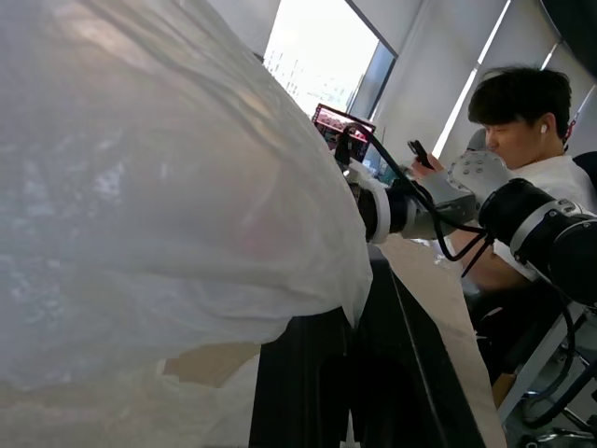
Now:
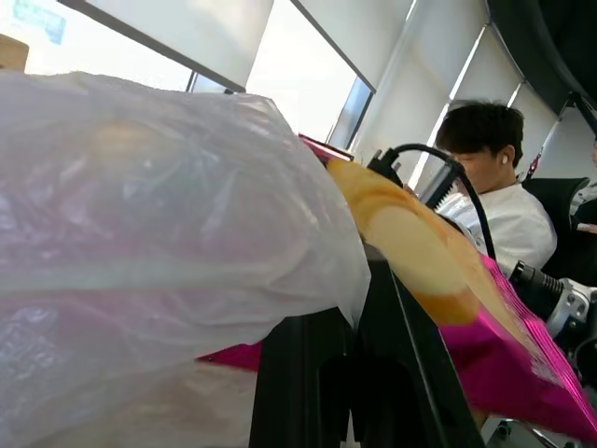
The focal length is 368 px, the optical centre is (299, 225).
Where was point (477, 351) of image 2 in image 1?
moved
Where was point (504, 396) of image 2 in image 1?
moved
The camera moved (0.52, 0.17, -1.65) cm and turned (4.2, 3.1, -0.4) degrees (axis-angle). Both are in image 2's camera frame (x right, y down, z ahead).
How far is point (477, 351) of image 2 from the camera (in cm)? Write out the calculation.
Same point in image 1: it moved, so can't triangulate
Depth by eye ≈ 9.7 cm
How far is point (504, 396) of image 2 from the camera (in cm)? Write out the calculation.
Same point in image 1: it moved, so can't triangulate
Depth by eye ≈ 9.6 cm
